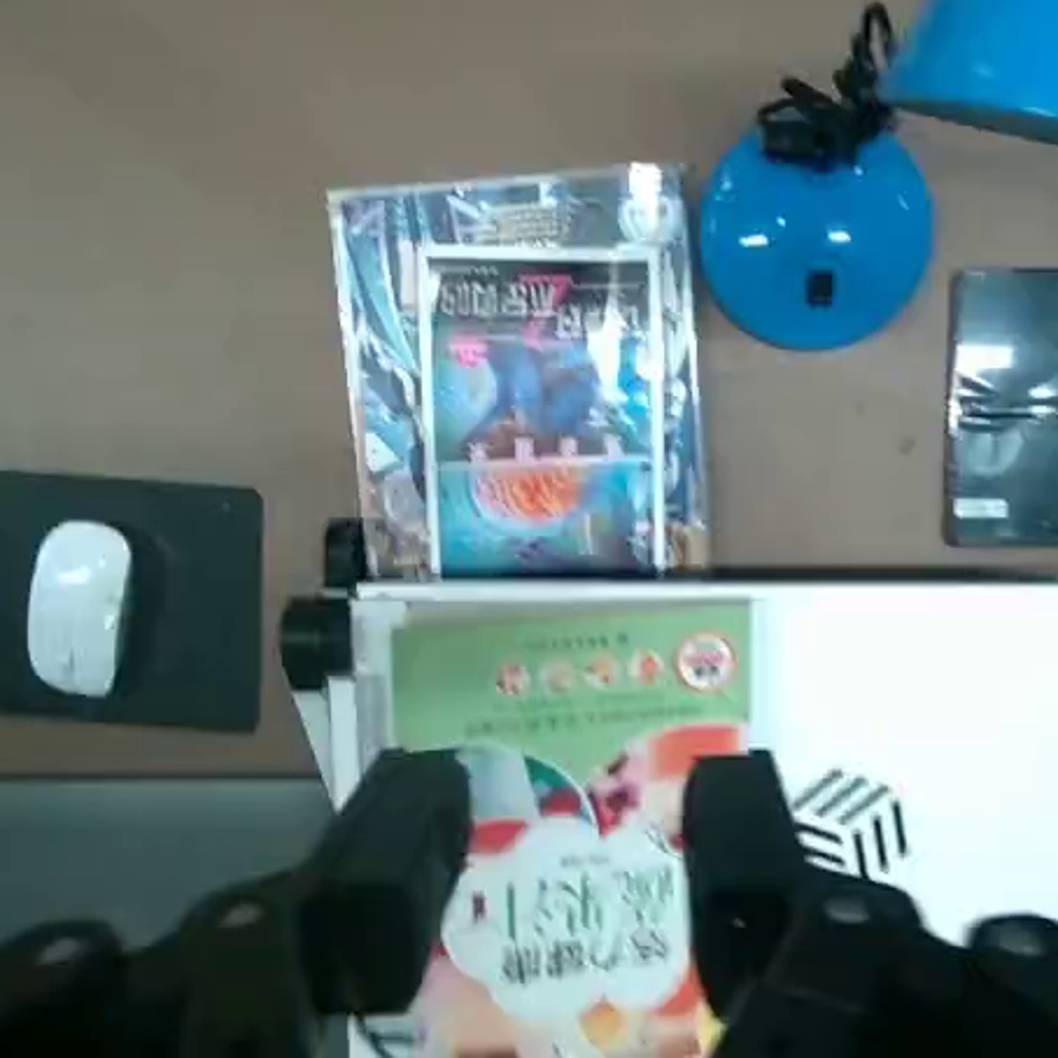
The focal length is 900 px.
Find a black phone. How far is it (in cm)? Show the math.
Position in the image: (1012, 346)
Opposite edges: (1010, 543), (1017, 268)
Size in pixels = sqrt((1017 - 1010)^2 + (543 - 268)^2) = 275 px
Actual size ≈ 16.5 cm
Distance from the camera = focal length * actual size / size in pixels = 900 * 16.5 / 275 = 54.0 cm
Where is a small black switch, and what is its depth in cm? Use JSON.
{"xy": [821, 278], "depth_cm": 51.0}
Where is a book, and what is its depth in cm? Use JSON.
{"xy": [576, 718], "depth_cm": 44.3}
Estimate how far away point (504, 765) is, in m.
0.442
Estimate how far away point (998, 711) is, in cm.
45.1
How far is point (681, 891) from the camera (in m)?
0.454
